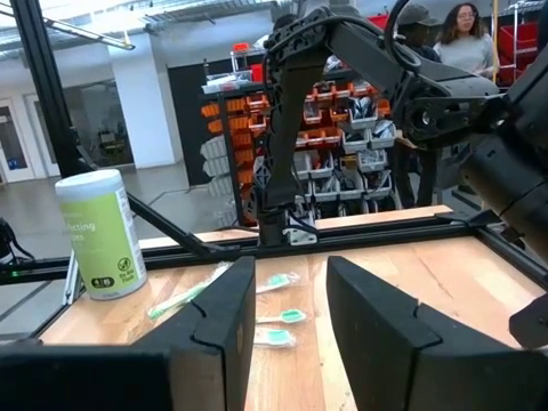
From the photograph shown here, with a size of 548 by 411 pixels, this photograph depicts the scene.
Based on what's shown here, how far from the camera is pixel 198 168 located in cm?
464.7

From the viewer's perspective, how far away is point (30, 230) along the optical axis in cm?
368.3

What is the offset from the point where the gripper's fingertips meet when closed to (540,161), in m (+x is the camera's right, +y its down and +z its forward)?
(0.183, -0.050, 0.160)

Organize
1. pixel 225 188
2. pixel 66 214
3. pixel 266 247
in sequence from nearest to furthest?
pixel 66 214 → pixel 266 247 → pixel 225 188

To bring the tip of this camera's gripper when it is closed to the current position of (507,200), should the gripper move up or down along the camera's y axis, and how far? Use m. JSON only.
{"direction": "up", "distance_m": 0.023}

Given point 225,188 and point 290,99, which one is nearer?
point 290,99

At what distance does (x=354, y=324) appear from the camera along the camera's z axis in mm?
84

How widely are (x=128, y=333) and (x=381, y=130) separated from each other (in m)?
1.990

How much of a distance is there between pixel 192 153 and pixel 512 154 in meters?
4.546

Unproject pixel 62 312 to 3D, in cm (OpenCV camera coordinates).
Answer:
(-36.1, 18.2, 60.6)

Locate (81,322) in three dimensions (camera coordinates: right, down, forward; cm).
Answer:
(-30.5, 18.6, 56.6)

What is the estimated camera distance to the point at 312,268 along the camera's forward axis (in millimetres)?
643

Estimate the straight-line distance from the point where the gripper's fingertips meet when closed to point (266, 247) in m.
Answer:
0.613

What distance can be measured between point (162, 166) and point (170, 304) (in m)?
5.540

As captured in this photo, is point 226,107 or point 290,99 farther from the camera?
point 226,107

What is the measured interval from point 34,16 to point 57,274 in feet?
1.593

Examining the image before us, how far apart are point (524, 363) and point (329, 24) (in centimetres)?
45.3

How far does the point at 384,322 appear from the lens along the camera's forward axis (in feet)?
0.226

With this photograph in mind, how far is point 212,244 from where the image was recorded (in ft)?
2.382

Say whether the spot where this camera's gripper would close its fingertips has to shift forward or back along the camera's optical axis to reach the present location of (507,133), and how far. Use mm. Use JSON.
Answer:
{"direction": "forward", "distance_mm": 171}

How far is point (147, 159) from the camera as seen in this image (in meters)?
5.685

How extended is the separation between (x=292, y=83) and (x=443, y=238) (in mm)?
400

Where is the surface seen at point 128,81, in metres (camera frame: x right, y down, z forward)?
(-2.182, -1.852, 5.408)

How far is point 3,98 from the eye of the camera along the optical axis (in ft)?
16.363

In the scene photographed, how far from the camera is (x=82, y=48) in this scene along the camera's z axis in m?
5.198

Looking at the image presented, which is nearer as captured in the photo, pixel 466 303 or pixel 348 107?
pixel 466 303

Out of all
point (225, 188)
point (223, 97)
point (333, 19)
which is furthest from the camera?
point (225, 188)
